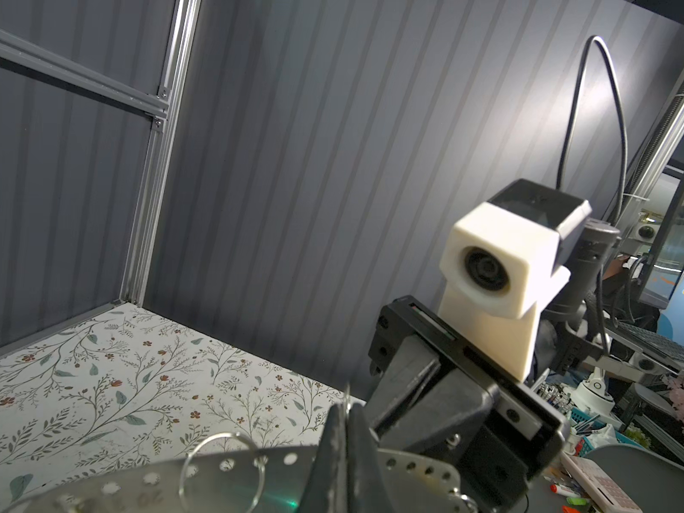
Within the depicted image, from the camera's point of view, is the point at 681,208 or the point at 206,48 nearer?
the point at 681,208

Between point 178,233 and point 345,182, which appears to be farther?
point 178,233

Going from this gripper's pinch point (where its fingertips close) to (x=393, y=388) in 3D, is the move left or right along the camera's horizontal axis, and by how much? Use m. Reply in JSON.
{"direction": "right", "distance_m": 0.024}

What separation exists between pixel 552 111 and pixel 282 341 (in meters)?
0.797

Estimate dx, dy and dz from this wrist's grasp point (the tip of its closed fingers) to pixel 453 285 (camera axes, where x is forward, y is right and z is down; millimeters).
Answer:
(29, 48, -39)

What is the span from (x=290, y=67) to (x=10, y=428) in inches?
29.16

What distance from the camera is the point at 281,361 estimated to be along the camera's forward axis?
0.782 metres

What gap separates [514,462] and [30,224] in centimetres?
72.6

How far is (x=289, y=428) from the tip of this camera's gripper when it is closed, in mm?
546

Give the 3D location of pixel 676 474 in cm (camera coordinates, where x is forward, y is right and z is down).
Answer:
(73.6, 86.9, 52.9)

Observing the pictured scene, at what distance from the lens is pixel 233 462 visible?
0.089 m

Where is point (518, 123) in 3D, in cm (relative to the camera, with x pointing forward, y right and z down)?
(61.0, 37.7, -26.5)

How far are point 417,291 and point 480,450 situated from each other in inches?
22.56

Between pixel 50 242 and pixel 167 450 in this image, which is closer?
pixel 167 450

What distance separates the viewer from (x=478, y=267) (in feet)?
0.371

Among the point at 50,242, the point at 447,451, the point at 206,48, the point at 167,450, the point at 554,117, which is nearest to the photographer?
the point at 447,451

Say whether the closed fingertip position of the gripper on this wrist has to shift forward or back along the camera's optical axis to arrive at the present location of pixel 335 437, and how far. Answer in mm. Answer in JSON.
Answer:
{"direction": "back", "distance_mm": 17}

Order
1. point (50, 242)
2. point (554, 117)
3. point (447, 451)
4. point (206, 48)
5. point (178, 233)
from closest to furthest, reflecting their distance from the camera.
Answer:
1. point (447, 451)
2. point (50, 242)
3. point (554, 117)
4. point (206, 48)
5. point (178, 233)

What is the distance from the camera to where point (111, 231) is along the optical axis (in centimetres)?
66.1

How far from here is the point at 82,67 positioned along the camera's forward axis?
0.478 m

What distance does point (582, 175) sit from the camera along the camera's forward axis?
0.616m

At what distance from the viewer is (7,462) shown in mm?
366

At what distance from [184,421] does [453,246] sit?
1.854 feet

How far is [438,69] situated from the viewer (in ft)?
1.990

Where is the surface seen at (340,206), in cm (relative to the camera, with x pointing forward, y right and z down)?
(68.4, -0.2, -11.0)

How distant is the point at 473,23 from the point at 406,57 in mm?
142

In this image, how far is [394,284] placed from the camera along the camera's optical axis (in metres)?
0.706
